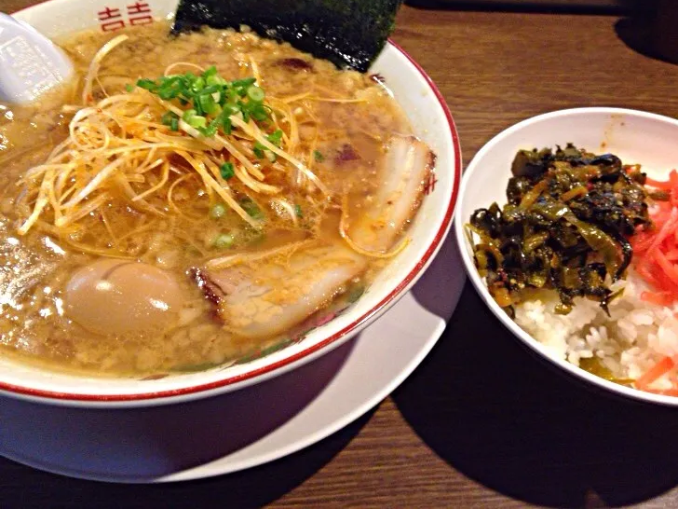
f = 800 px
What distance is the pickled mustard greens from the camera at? That's 0.30 meters.
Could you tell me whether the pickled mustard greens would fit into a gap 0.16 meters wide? Yes
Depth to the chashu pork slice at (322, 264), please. Roughly 0.27 meters.
